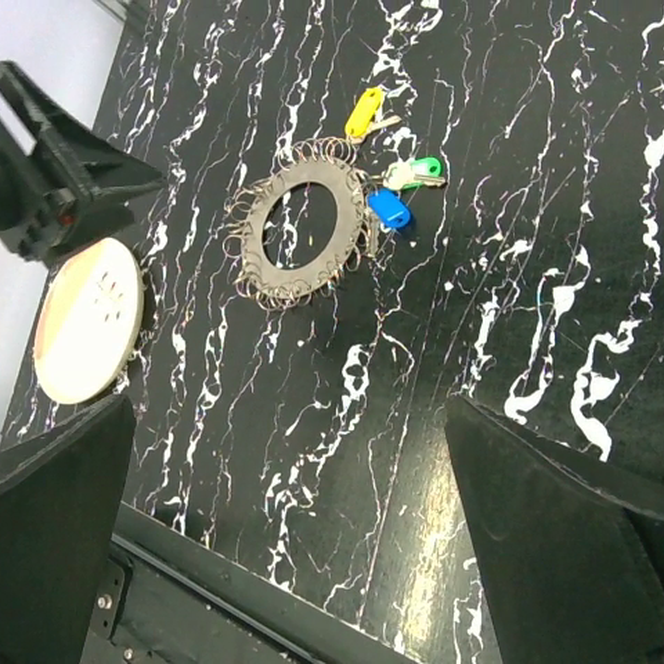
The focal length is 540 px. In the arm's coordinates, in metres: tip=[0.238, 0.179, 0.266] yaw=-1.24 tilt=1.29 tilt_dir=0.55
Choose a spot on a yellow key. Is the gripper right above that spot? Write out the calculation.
Yellow key: pixel (367, 107)
Where the gripper would land: (536, 474)
Gap right in the image ≈ -0.091 m
Gap up in the image ≈ 0.328 m
Image right, in the arm's axes = (cos(yaw), sin(yaw)) = (cos(-1.24), sin(-1.24)) = (0.325, -0.946)
Image up, in the arm's axes = (-sin(yaw), cos(yaw)) = (0.946, 0.325)
Move = gap right · image right + gap up · image up = -0.091 · (0.325, -0.946) + 0.328 · (0.946, 0.325) = (0.281, 0.193) m
Target = tip + move = (0.238, 0.179) + (0.281, 0.193) = (0.519, 0.372) m
Length of the move = √(0.281² + 0.193²) = 0.341 m
Lined up (within 0.02 m)? 0.341 ≥ 0.02, so no
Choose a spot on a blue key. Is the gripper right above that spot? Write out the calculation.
Blue key: pixel (392, 210)
Where the gripper would land: (536, 474)
Gap right in the image ≈ -0.074 m
Gap up in the image ≈ 0.212 m
Image right, in the arm's axes = (cos(yaw), sin(yaw)) = (cos(-1.24), sin(-1.24)) = (0.325, -0.946)
Image up, in the arm's axes = (-sin(yaw), cos(yaw)) = (0.946, 0.325)
Move = gap right · image right + gap up · image up = -0.074 · (0.325, -0.946) + 0.212 · (0.946, 0.325) = (0.177, 0.139) m
Target = tip + move = (0.238, 0.179) + (0.177, 0.139) = (0.415, 0.318) m
Length of the move = √(0.177² + 0.139²) = 0.225 m
Lined up (within 0.02 m)? 0.225 ≥ 0.02, so no
